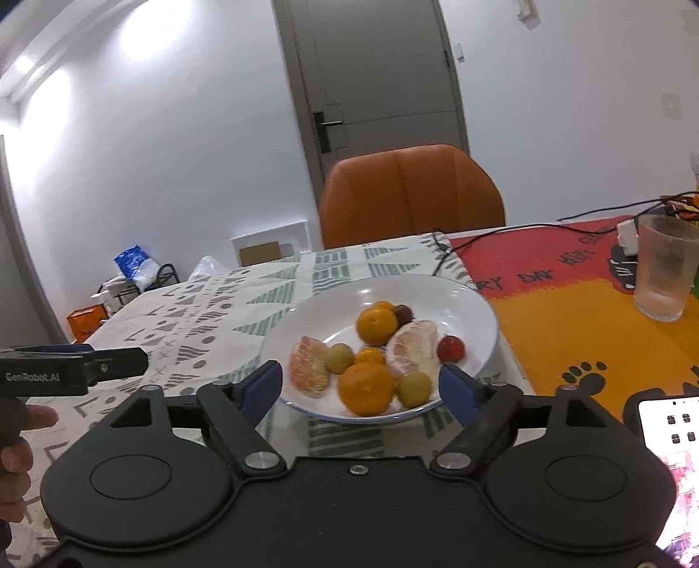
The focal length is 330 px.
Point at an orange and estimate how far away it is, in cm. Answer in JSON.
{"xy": [365, 387], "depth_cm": 21.5}
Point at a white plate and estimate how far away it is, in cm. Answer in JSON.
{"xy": [459, 312], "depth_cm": 29.3}
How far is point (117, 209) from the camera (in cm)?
166.5
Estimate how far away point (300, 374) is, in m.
0.26
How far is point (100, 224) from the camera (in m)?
1.70
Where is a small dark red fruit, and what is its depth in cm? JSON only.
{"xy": [450, 350], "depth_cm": 25.3}
